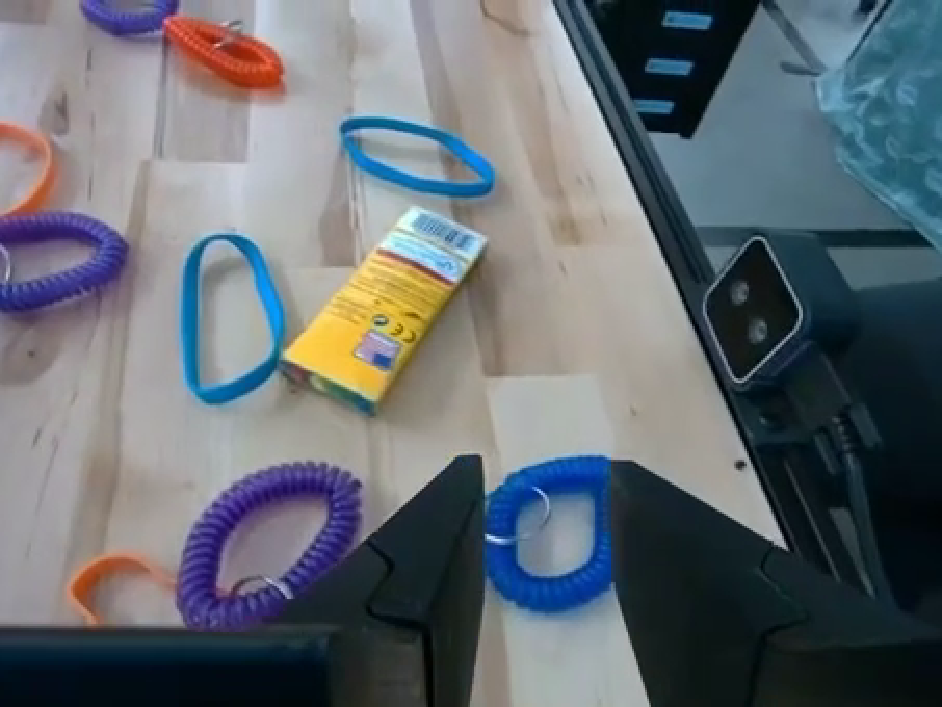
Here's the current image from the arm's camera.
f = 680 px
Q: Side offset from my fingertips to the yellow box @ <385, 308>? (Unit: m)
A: 0.046 m left
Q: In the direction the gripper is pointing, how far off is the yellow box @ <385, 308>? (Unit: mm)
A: 141 mm
